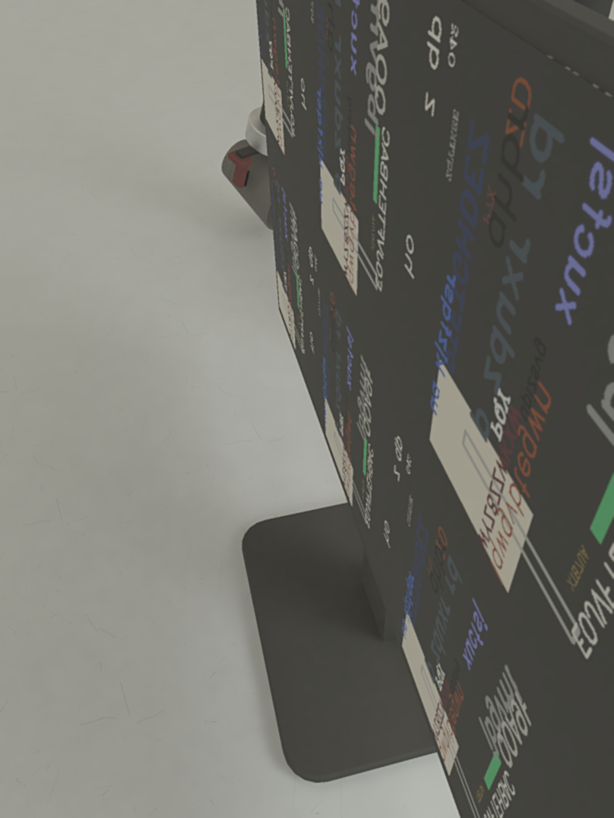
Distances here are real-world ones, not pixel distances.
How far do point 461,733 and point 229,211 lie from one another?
86.7 cm

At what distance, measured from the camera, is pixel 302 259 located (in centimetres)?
50.1

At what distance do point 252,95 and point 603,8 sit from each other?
1029 mm

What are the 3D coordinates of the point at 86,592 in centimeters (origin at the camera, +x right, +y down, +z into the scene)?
(-18.4, 15.3, 57.4)

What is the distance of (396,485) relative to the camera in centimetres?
35.7

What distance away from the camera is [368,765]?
0.461 m

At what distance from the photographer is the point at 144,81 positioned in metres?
1.463

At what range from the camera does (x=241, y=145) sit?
91.6 cm

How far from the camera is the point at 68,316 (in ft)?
2.812

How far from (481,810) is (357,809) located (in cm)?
16.4

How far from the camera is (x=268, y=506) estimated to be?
0.633 m

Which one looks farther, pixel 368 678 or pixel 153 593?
pixel 153 593

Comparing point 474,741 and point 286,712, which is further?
point 286,712

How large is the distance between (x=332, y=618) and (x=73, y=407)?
375 mm

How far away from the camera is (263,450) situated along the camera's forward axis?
68.3cm

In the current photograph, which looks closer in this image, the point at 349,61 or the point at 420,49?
the point at 420,49

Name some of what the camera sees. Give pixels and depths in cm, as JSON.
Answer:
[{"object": "monitor", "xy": [447, 395], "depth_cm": 25.8}]

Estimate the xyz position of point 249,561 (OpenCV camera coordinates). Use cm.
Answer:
(-4.9, 12.8, 57.9)
